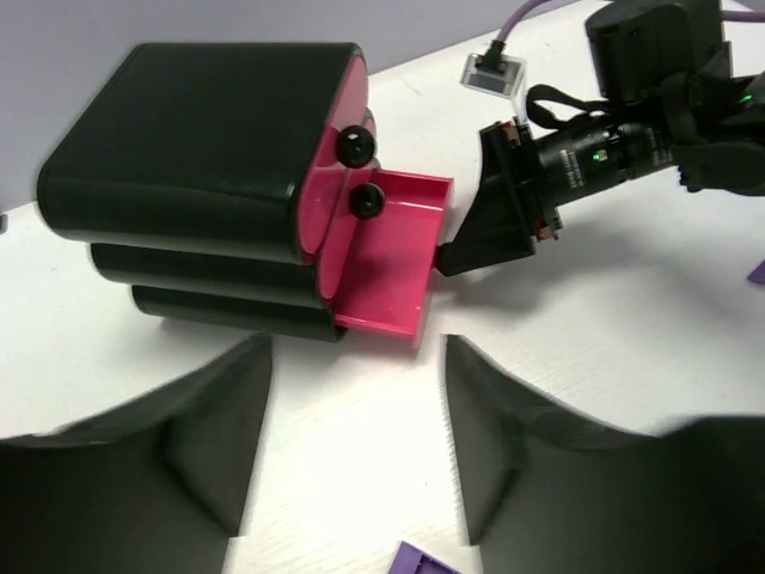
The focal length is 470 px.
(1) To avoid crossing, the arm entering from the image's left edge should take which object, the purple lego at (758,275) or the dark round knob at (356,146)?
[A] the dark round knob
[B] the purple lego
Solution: A
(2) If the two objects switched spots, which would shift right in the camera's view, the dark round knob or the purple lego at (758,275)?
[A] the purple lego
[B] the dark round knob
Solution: B
